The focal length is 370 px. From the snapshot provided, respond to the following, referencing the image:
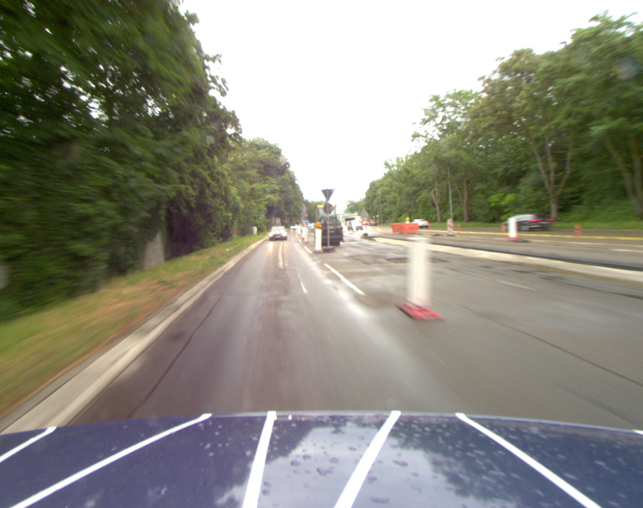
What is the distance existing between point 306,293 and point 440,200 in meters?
54.4

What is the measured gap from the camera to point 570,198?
123 feet

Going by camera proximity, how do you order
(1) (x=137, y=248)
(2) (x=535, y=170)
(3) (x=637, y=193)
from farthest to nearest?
(2) (x=535, y=170), (3) (x=637, y=193), (1) (x=137, y=248)

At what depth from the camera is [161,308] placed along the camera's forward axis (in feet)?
22.3

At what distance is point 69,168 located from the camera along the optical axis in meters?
8.13

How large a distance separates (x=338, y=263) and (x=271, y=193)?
54.0 metres

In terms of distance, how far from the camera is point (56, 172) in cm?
798

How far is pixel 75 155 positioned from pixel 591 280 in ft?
44.0

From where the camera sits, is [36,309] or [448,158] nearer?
[36,309]

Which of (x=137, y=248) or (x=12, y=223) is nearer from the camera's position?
(x=12, y=223)

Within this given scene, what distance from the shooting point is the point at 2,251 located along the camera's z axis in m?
7.52

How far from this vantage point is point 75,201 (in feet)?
29.3

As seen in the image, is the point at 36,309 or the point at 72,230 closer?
the point at 36,309

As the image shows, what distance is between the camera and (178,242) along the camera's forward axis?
27.3 meters

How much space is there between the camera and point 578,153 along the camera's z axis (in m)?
35.6

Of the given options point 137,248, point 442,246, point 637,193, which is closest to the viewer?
point 137,248

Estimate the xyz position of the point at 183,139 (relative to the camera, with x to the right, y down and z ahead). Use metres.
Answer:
(-4.04, -3.29, 9.95)

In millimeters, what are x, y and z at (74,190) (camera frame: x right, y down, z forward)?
(-6674, -1687, 8950)

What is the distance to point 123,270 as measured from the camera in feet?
45.3

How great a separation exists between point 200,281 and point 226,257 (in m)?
7.28

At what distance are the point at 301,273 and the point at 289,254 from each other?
789 cm

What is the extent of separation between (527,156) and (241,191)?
3402 centimetres

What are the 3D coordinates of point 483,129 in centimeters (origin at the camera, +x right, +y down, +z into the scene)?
(1366, -1088, 3337)
